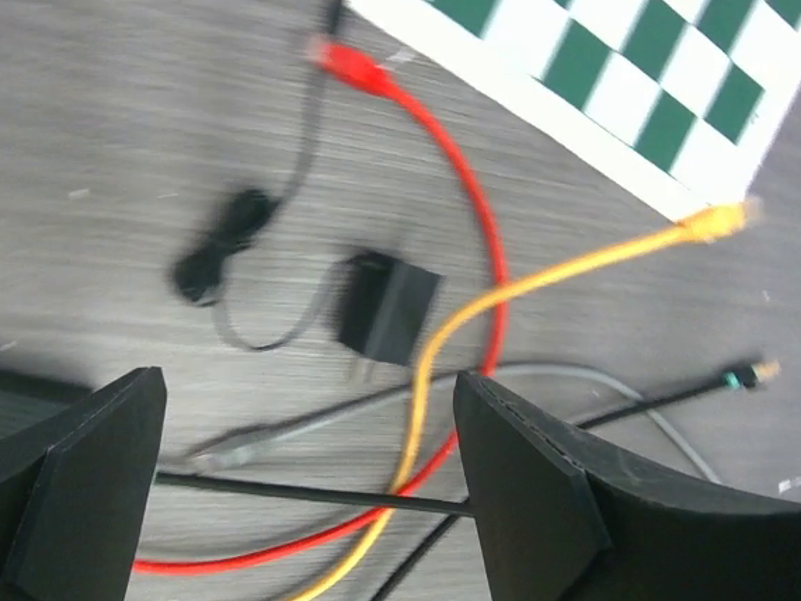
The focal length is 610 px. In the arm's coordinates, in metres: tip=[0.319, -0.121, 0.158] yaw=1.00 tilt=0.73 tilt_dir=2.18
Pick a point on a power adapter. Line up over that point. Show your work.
Power adapter: at (390, 287)
Going straight down, the gripper lands at: (211, 291)
Gap right in the picture ≈ 0.080 m
Gap up in the picture ≈ 0.001 m
Picture right, in the arm's axes = (cos(yaw), sin(yaw)) = (cos(1.00), sin(1.00)) = (0.540, 0.841)
Picture up, in the arm's axes = (-sin(yaw), cos(yaw)) = (-0.841, 0.540)
Move = gap right * picture right + gap up * picture up = 0.080 * (0.540, 0.841) + 0.001 * (-0.841, 0.540) = (0.042, 0.068) m
Target = tip + move = (0.319, -0.121) + (0.042, 0.068) = (0.361, -0.053) m
Distance to move = sqrt(0.042^2 + 0.068^2) = 0.080 m
Lined up before moving (within 0.02 m)? 0.080 >= 0.02, so no
